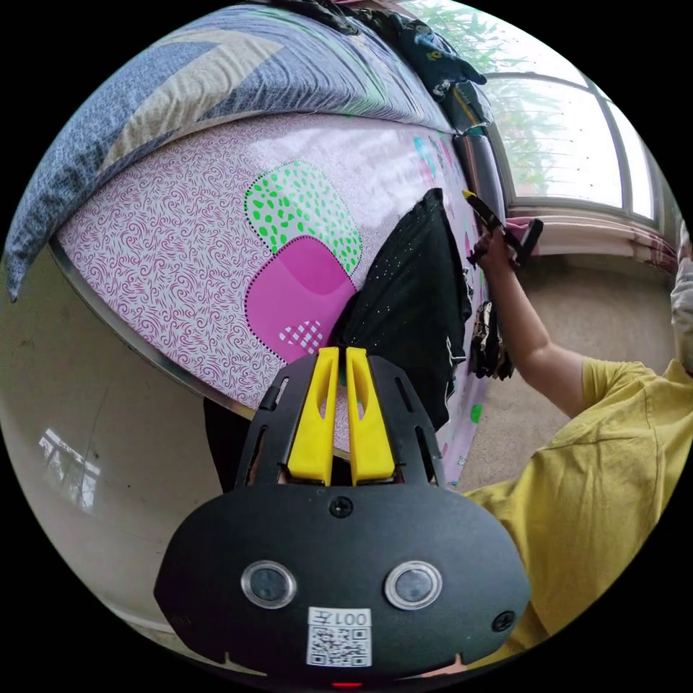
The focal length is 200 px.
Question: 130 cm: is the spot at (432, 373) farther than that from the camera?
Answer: no

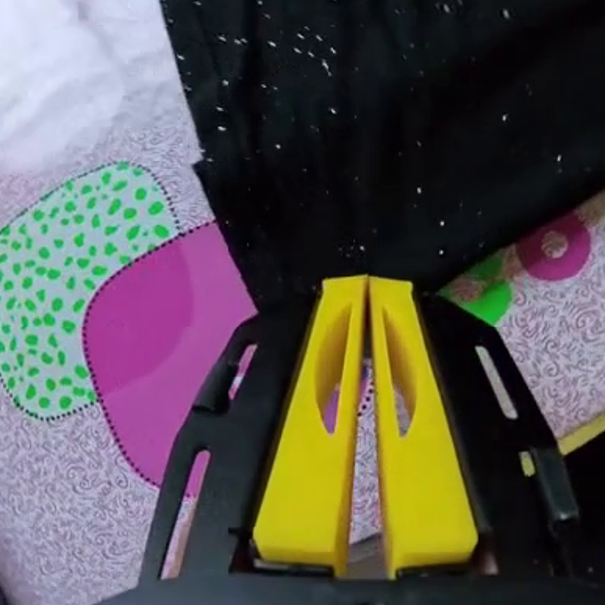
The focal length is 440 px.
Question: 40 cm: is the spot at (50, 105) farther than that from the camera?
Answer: no

